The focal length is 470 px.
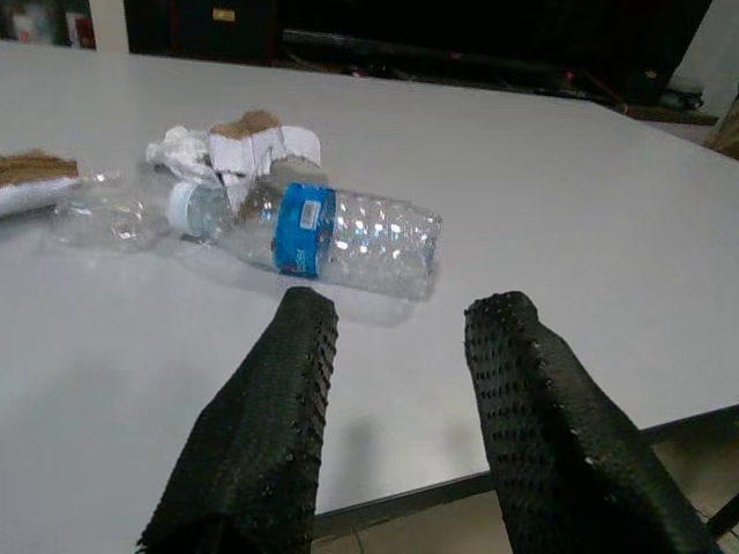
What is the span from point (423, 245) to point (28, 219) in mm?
230

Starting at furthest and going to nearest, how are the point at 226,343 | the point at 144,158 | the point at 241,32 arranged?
1. the point at 241,32
2. the point at 144,158
3. the point at 226,343

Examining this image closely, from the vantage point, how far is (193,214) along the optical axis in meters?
0.27

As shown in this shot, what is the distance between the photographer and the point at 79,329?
0.21 m

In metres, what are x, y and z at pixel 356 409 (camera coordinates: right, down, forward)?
(-0.005, 0.057, 0.197)

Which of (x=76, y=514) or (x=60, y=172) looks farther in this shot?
(x=60, y=172)

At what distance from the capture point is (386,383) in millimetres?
210

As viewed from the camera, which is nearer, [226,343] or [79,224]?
[226,343]

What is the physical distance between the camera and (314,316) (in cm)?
8.6

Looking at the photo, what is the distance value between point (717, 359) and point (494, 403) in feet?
0.80

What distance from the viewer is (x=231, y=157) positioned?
319 mm

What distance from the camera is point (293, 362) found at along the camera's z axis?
7.1 centimetres

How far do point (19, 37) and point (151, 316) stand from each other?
1.08 meters

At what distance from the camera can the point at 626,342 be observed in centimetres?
26.0

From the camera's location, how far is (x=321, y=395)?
0.261 ft

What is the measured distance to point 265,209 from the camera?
0.845 feet

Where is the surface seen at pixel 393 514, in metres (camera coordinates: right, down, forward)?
(0.009, 0.092, 0.178)

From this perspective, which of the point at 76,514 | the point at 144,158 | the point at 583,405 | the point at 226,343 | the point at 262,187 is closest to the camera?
the point at 583,405

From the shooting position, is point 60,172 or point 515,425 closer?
point 515,425

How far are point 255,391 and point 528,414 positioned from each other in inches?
1.59

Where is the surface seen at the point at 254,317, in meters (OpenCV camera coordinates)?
(-0.057, 0.022, 0.234)

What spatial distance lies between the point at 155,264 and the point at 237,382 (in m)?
0.21
